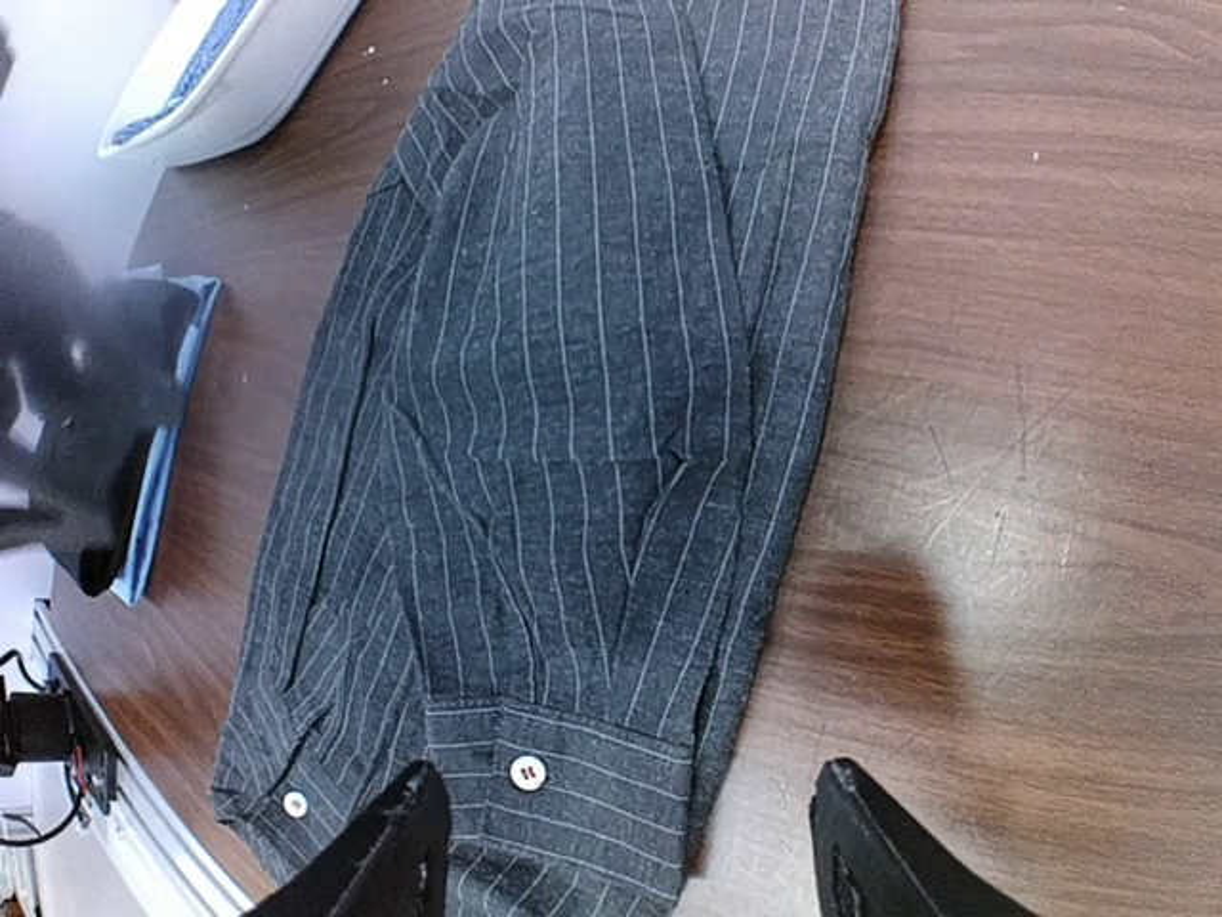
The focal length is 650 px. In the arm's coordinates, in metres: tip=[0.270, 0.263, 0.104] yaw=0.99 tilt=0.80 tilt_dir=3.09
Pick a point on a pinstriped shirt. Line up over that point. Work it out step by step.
Pinstriped shirt: pixel (558, 428)
Where the gripper would land: (783, 715)
Error right in the image ≈ -0.052 m
Error up in the image ≈ 0.085 m
Image right, in the arm's axes = (cos(yaw), sin(yaw)) = (cos(0.99), sin(0.99)) = (0.549, 0.836)
Image up, in the arm's axes = (-sin(yaw), cos(yaw)) = (-0.836, 0.549)
Move = error right × image right + error up × image up = -0.052 × (0.549, 0.836) + 0.085 × (-0.836, 0.549) = (-0.100, 0.003) m
Target = tip + move = (0.270, 0.263) + (-0.100, 0.003) = (0.170, 0.266) m
Distance to move = √((-0.100)² + 0.003²) = 0.100 m
Lined up before the move (within 0.02 m)? 0.100 ≥ 0.02, so no
